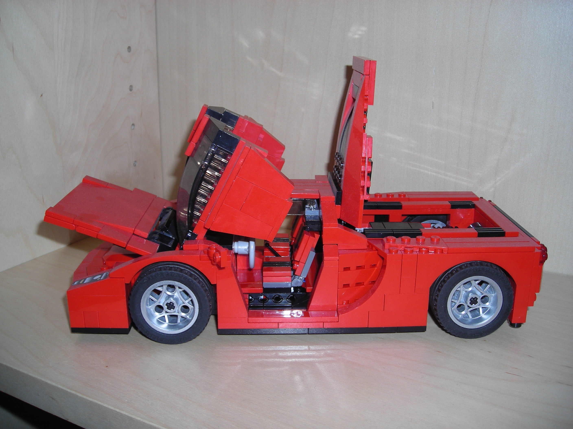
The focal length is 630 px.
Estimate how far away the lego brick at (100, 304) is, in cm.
33.5
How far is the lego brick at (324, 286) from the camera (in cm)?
34.2
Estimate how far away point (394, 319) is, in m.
0.334
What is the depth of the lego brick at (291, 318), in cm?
33.8
